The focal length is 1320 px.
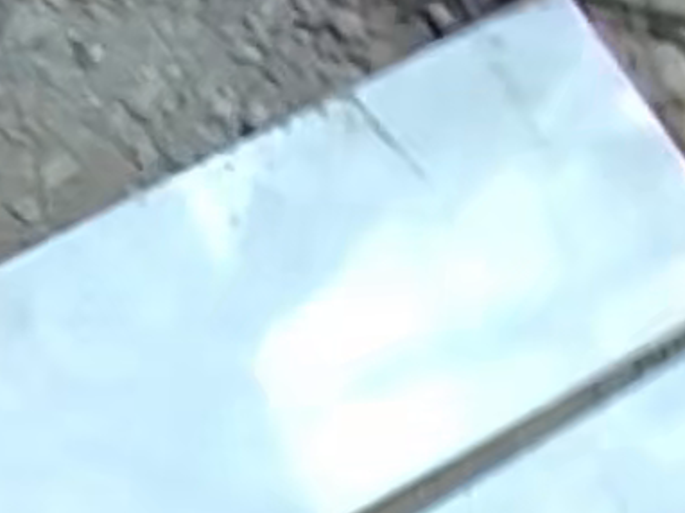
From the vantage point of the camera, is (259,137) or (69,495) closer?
(69,495)

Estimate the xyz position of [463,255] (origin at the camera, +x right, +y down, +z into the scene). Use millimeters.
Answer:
(53, 0, 594)

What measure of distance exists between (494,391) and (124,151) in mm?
208

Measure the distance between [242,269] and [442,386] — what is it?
0.099 meters

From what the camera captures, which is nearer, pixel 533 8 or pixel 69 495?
pixel 69 495

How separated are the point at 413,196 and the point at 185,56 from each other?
13.9cm

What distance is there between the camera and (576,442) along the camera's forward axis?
0.560 meters

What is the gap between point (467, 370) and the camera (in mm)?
573

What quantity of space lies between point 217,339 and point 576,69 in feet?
0.689

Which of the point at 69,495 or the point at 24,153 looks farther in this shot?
the point at 24,153

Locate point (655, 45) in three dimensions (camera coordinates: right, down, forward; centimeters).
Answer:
(15.2, -10.2, 68.3)

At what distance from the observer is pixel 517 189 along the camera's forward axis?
0.607 m

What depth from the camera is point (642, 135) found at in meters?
0.625

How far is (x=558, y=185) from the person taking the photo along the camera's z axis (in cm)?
60.9

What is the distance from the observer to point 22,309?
543 mm

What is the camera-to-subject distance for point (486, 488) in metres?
0.545

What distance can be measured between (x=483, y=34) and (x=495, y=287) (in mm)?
124

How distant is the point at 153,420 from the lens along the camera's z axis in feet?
1.779

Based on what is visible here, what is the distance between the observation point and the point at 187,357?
0.553 meters

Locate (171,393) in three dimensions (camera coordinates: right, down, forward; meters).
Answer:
(-0.071, 0.057, 0.547)

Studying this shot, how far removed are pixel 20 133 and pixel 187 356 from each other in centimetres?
14.9
